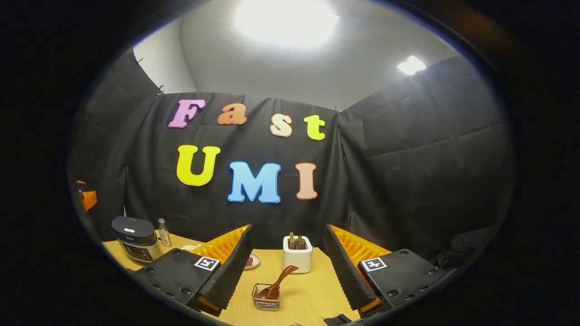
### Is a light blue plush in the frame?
No

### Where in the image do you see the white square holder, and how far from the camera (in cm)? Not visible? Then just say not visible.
x=297, y=256, 47 cm

